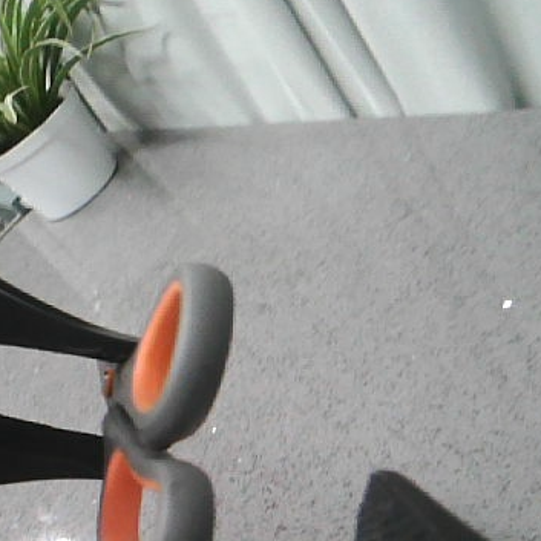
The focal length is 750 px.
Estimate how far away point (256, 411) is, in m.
0.557
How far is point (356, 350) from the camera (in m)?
0.539
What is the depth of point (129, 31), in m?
0.955
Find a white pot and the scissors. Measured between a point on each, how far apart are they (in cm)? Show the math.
White pot: pixel (63, 164), depth ≈ 104.5 cm
Scissors: pixel (161, 391), depth ≈ 15.7 cm
Difference in the image plane ≈ 28.4 cm
Depth difference = 104.5 - 15.7 = 88.8 cm
Total distance = √(difference in the image plane² + depth difference²) = √(28.4² + 88.8²) = 93.2 cm
